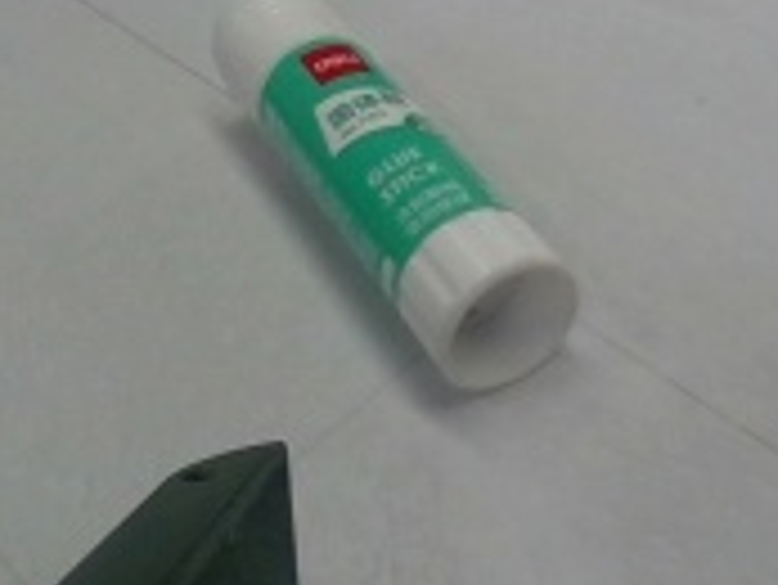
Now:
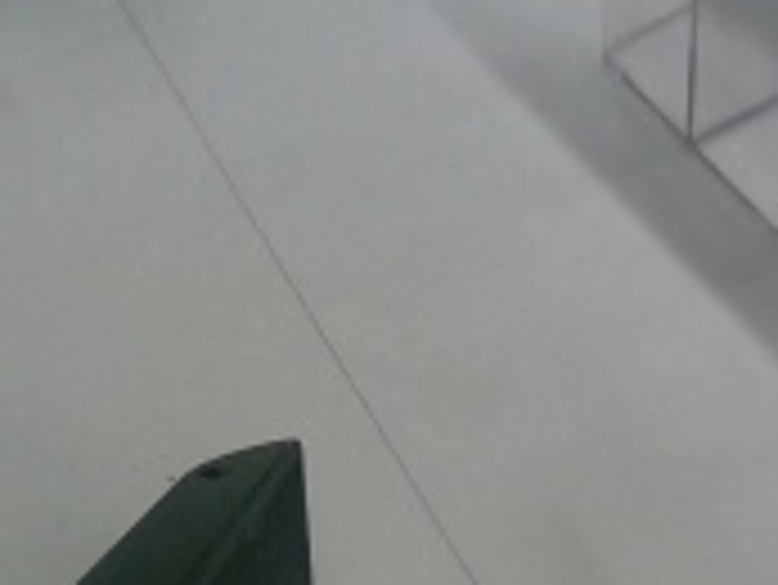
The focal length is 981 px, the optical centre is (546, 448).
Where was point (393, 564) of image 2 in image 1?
[122, 81]
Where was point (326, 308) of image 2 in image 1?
out of view
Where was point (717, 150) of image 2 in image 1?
out of view
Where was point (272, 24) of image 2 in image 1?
out of view
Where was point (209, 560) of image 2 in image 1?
on the gripper
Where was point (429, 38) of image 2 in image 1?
out of view
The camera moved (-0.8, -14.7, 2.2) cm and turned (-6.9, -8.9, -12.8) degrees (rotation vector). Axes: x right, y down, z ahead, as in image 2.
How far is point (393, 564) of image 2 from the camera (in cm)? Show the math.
Match in image 1: (122, 81)
Lens distortion: small
Without the rotation = (122, 81) rotated by (6.9, 8.9, 12.8) degrees = (377, -109)
Disparity in y = -109 − 564 = -673 px
Pixels from centre = -109 − 448 = -557 px
Depth = (focal length × move down − pixels from centre × move ahead) / disparity = (981 × (-14.7) − (-557) × 2.2) / (-673) = (-14420.7 − (-1225.4)) / (-673) = -13195.3 / (-673) = 19.6 cm
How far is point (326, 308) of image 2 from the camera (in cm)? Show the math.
Match in image 1: out of view, so can't triangulate
Depth ≈ 22.7 cm
